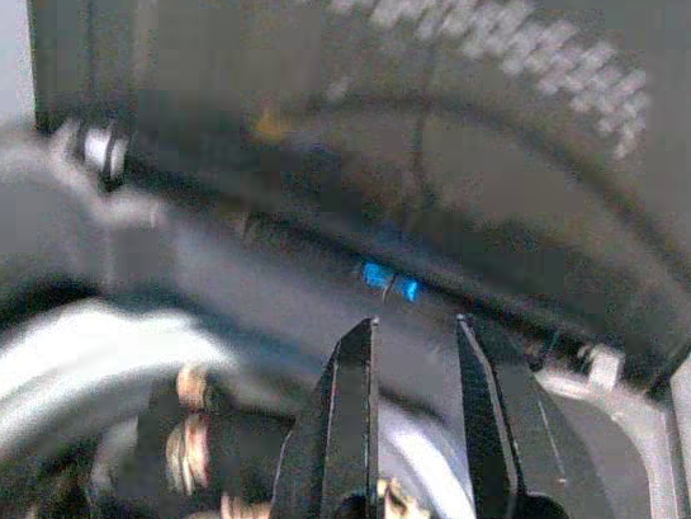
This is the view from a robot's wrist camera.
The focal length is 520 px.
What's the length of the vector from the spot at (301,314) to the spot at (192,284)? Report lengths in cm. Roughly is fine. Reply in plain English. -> ~9 cm
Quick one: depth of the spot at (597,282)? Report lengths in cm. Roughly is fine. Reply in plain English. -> 27 cm from the camera.
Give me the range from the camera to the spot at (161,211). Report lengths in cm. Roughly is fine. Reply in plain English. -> Somewhere near 33 cm.
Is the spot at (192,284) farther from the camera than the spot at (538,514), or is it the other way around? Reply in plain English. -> Probably the spot at (192,284).
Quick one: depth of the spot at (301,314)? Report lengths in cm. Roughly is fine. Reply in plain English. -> 32 cm, roughly.
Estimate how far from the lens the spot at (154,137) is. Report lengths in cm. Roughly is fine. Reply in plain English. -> Somewhere near 34 cm.
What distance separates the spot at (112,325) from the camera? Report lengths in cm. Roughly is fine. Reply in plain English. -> Maybe 39 cm.
